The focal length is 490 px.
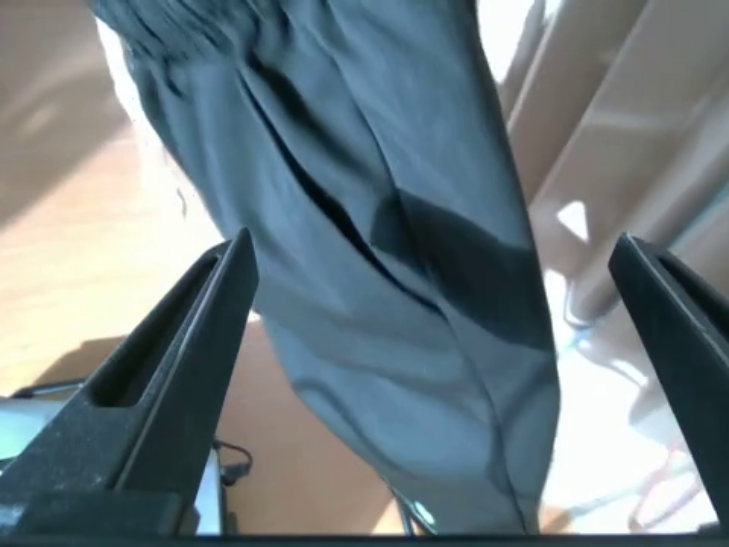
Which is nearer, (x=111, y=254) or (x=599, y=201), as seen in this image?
(x=599, y=201)

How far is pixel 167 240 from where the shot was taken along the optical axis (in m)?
1.451

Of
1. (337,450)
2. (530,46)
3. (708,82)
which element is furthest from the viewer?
(337,450)

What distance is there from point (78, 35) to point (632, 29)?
202.2 centimetres

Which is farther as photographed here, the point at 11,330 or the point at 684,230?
the point at 11,330

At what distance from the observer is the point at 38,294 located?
132.0 centimetres

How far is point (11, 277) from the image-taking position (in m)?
1.338

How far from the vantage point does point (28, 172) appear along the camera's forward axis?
60.67 inches

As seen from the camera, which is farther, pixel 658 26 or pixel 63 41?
pixel 63 41

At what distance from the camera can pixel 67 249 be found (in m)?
1.402

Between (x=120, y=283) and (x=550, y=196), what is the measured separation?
1.116 meters

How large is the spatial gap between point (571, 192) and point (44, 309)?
4.220 ft

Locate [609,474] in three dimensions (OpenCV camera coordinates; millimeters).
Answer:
(475, 389, 910)

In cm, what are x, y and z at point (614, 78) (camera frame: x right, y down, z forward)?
(38.0, -29.6, 71.5)

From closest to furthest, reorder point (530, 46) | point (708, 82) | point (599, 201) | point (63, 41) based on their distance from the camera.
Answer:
1. point (708, 82)
2. point (599, 201)
3. point (530, 46)
4. point (63, 41)

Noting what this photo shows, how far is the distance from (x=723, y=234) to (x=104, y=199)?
155.1 centimetres

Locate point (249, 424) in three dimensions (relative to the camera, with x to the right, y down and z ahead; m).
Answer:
(-0.269, 0.358, 1.181)

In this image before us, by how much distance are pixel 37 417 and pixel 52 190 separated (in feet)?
2.848

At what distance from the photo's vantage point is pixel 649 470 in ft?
2.714

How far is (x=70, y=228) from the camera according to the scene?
1.443m

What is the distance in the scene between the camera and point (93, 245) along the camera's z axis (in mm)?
1420

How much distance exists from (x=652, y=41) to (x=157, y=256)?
1.277 meters

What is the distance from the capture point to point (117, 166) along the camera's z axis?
5.232 ft
